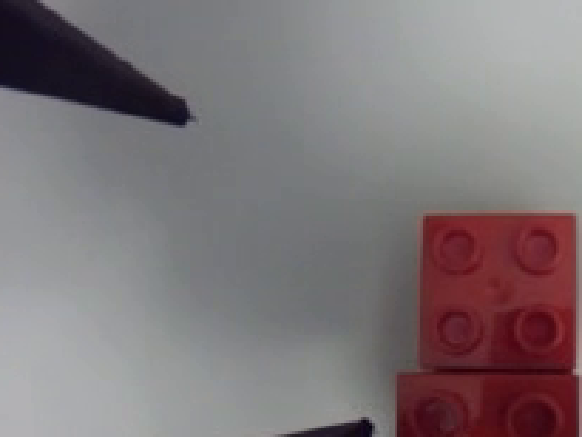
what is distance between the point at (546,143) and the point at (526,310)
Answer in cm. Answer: Around 5.5 cm, point to point.
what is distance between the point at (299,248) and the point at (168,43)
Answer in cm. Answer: Around 8.4 cm, point to point.
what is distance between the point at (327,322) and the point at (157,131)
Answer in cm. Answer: Around 8.0 cm, point to point.
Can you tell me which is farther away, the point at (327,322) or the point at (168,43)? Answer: the point at (168,43)
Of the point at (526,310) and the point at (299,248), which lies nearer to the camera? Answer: Should be the point at (526,310).
